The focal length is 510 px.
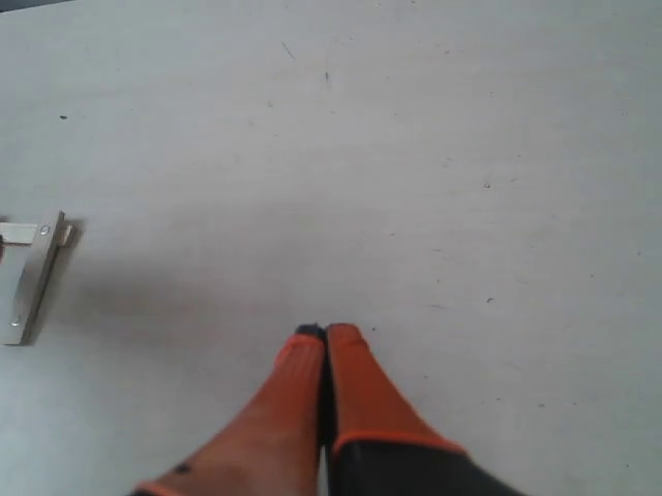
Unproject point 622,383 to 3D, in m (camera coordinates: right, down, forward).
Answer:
(0.166, 0.089, 0.292)

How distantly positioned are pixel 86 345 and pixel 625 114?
1.408 ft

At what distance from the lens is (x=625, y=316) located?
31.0 centimetres

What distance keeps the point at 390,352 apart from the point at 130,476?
0.177 meters

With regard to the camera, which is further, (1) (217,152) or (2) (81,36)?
(2) (81,36)

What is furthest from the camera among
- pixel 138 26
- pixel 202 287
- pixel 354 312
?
pixel 138 26

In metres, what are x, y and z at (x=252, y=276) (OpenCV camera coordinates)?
(-0.056, 0.036, 0.372)

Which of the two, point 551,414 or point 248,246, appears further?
point 248,246

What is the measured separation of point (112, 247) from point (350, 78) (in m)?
0.248

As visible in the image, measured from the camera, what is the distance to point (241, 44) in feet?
1.671

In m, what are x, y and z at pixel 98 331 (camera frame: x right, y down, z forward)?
(-0.168, 0.076, 0.373)

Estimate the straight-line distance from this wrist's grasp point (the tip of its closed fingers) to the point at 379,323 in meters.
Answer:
0.220

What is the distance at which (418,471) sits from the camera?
2.52 inches

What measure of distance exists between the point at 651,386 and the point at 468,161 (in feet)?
0.613

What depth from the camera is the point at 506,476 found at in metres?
0.279

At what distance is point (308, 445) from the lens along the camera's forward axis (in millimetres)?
71

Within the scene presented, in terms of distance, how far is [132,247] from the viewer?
15.99 inches

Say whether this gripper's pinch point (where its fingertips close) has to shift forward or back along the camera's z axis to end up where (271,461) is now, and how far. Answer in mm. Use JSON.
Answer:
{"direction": "back", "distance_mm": 55}

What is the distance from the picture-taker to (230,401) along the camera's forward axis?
0.329m

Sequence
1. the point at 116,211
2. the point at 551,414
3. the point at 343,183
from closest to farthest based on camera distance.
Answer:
1. the point at 551,414
2. the point at 343,183
3. the point at 116,211

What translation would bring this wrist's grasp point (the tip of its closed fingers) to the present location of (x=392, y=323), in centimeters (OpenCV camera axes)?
(4.2, 3.2, 21.4)

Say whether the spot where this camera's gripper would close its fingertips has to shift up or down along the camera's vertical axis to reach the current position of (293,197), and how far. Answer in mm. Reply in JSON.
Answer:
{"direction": "up", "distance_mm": 55}

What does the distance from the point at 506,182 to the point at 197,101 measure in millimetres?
287

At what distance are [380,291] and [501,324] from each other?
79 mm

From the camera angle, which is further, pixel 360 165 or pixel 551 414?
pixel 360 165

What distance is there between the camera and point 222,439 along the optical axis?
2.82 inches

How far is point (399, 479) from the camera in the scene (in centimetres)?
6.2
